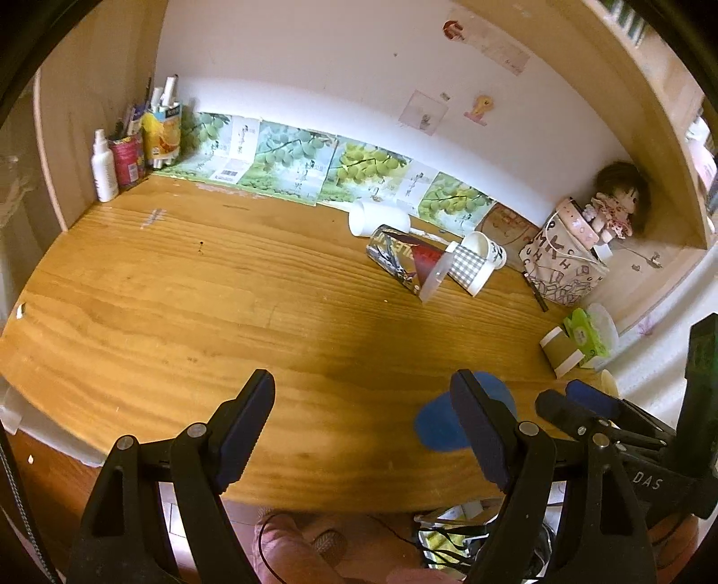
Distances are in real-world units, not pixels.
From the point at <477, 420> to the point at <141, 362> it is 30.1 cm.
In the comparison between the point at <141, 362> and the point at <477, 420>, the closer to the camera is the point at <477, 420>.
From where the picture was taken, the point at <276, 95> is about 37.8 cm away.
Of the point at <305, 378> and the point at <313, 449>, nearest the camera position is the point at <313, 449>.
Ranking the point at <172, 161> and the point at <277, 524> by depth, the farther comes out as the point at <277, 524>.
